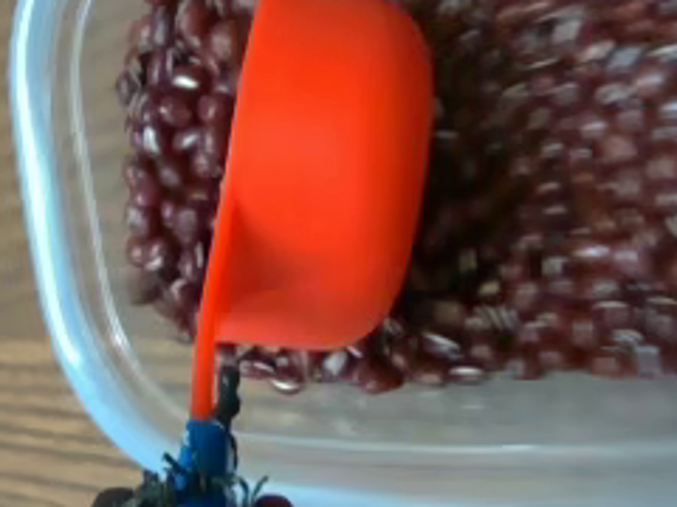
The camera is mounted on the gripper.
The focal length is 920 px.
**Question:** distance from camera to the point at <526, 235>, in millimetres?
**Answer:** 171 mm.

**Question:** distance from camera to the point at <616, 83>, in millimetres?
**Answer:** 162 mm.

**Question:** distance from camera to the point at <421, 294>, in millimetres?
**Answer:** 177 mm.

**Question:** distance from camera to the point at <167, 46>, in millimetres?
**Answer:** 177 mm.

**Question:** distance from camera to the point at <630, 26>, in millimetres?
**Answer:** 159 mm.

**Question:** distance from camera to the point at <9, 274>, in millimetres?
**Answer:** 278 mm.

**Question:** Distance of the point at <483, 218> from the lens, in millimetres?
**Answer:** 173 mm.

